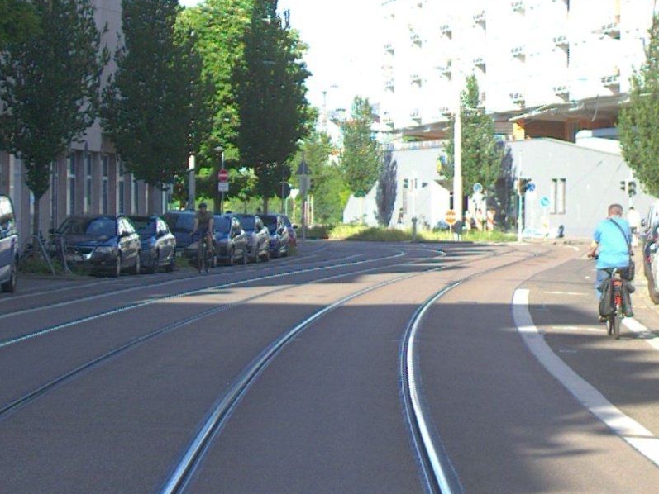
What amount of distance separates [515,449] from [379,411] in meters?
2.96

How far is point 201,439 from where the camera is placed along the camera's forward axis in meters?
18.4

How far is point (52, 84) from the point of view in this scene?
2491 inches

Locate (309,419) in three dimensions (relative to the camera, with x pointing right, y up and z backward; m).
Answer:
(-0.14, -1.23, -20.41)

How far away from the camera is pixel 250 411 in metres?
21.1

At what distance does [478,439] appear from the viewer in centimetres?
1868

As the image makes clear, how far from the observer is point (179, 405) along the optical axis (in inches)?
849

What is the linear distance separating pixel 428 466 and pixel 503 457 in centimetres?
100

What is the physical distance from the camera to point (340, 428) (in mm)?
19680

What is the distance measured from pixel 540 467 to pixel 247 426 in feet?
10.6

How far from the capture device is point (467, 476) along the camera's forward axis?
16.1 m

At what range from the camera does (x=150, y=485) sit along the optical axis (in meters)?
15.5

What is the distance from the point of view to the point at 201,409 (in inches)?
837

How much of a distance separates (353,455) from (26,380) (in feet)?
25.1

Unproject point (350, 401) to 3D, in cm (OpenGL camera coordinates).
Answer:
(16, -121, -2222)

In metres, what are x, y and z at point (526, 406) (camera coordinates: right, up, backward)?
(1.53, -1.23, -22.13)
